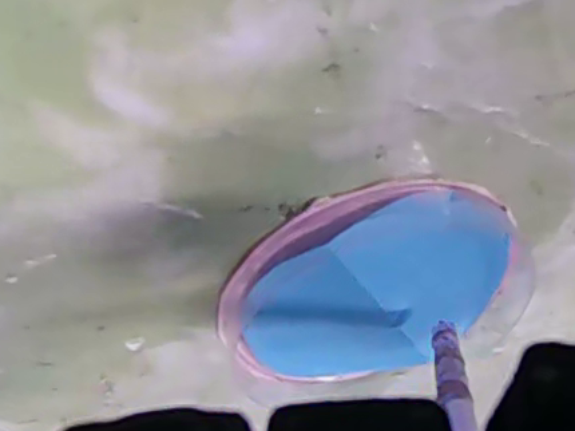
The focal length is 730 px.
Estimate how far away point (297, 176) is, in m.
0.163
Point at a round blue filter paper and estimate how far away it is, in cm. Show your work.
Location: (348, 305)
Endpoints: (261, 364), (511, 224)
Apparent size = √((511 - 261)² + (364 - 224)²) = 287 px
Actual size ≈ 8.2 cm
Distance = focal length · actual size / apparent size = 730 · 8.2 / 287 = 20.9 cm
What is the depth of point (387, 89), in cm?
15.1
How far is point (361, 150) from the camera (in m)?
0.163
